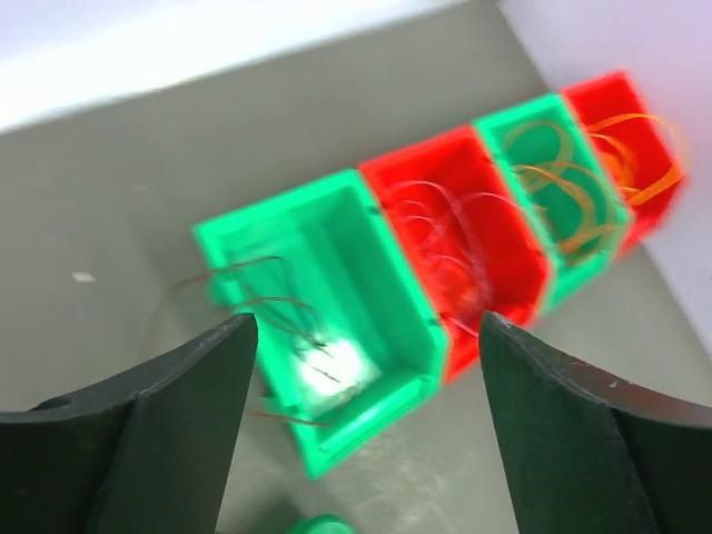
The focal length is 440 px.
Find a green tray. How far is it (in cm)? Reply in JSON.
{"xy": [379, 364], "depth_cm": 36.2}
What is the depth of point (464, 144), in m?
0.37
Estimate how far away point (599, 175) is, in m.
0.41
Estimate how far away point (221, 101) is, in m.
0.37
